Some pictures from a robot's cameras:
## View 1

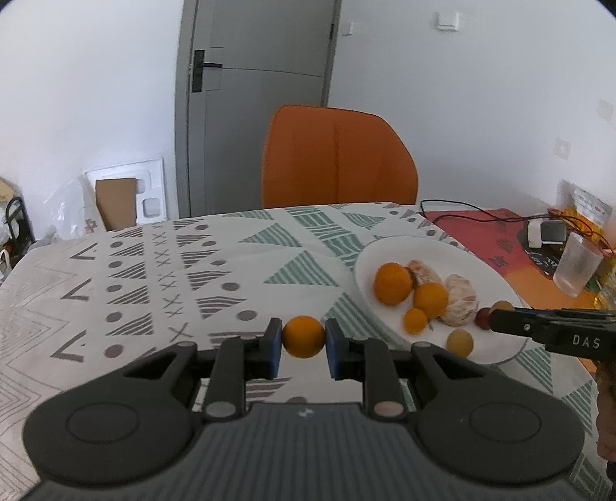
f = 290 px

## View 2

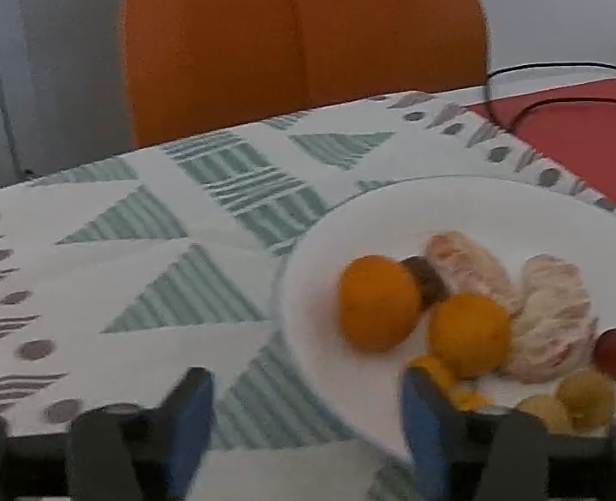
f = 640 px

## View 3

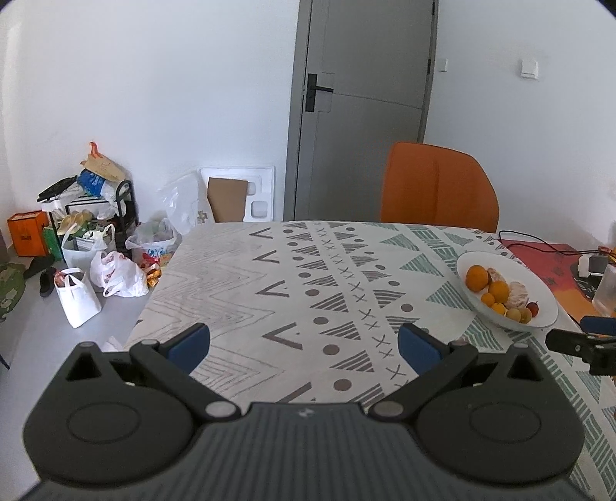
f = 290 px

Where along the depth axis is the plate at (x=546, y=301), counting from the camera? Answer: 36.1 cm
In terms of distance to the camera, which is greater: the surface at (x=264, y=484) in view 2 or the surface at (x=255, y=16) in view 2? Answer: The surface at (x=255, y=16) in view 2
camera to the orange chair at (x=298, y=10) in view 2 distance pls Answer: 74.5 cm
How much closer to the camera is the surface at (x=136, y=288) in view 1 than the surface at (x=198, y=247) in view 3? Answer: 20.6 cm
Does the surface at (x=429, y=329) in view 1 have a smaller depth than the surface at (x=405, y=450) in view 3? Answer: No
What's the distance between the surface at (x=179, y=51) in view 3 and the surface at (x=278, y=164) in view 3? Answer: 96.0 cm
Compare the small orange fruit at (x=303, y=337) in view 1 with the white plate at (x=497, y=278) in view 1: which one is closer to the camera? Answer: The small orange fruit
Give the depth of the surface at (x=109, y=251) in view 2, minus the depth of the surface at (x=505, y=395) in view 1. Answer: 30.4 cm
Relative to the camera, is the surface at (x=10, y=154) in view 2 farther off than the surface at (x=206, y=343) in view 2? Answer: Yes
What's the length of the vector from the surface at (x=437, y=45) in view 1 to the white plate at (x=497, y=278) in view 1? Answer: 102.8 cm
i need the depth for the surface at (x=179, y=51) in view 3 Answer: 121.3 cm
